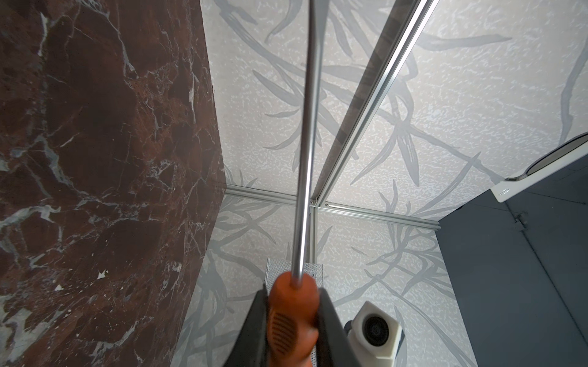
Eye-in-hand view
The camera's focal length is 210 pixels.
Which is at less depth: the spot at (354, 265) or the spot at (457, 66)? The spot at (457, 66)
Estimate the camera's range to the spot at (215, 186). 0.648 m
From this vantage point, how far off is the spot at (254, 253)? 0.753 m
